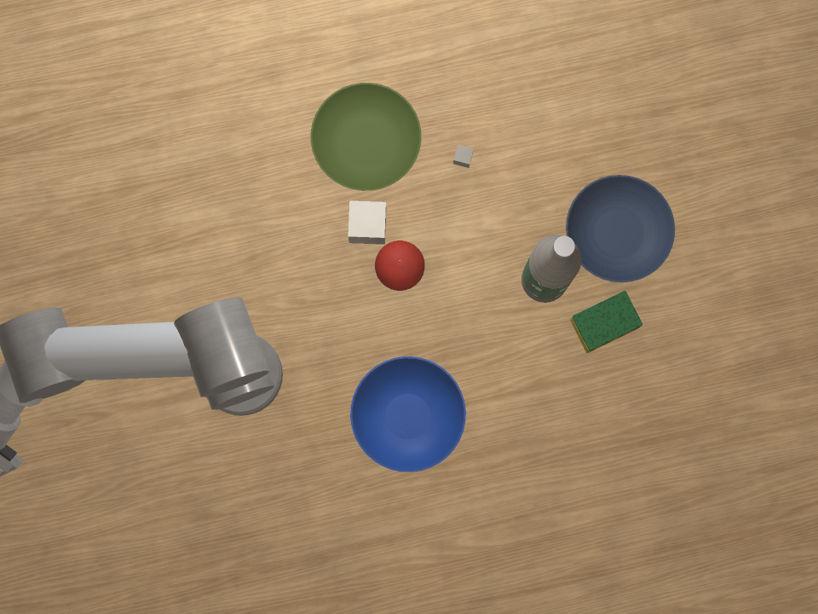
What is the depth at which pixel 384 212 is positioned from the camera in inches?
96.58

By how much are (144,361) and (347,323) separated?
1.496 feet

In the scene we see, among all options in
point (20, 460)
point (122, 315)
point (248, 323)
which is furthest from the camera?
point (122, 315)

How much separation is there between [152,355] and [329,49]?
2.285ft

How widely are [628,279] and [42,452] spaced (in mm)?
976

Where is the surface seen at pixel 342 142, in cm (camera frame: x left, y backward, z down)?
(10.8, -252.4, -26.9)

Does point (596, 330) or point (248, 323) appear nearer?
point (248, 323)

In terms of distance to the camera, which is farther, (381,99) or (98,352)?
(381,99)

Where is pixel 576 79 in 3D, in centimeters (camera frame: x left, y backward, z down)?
(-27.7, -254.5, -37.6)

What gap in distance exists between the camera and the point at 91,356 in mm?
2143

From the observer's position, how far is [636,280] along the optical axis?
2.460 metres

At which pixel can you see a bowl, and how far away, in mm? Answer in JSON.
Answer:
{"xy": [621, 228], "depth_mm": 2507}

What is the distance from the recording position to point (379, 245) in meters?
2.505

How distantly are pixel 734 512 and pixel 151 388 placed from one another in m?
0.953

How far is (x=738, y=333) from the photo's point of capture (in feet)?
8.162

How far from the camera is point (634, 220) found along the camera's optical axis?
2509mm

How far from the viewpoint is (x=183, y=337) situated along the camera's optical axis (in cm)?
209.2

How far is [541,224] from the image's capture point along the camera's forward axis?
98.86 inches
